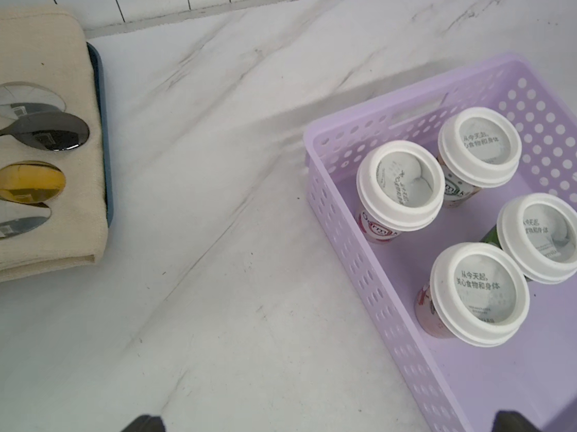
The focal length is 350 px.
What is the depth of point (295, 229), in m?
0.326
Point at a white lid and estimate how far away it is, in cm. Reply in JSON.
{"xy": [481, 315], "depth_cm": 24.9}
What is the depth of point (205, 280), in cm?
29.5
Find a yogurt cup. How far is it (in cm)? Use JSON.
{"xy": [478, 135], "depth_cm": 30.7}
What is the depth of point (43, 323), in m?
0.264
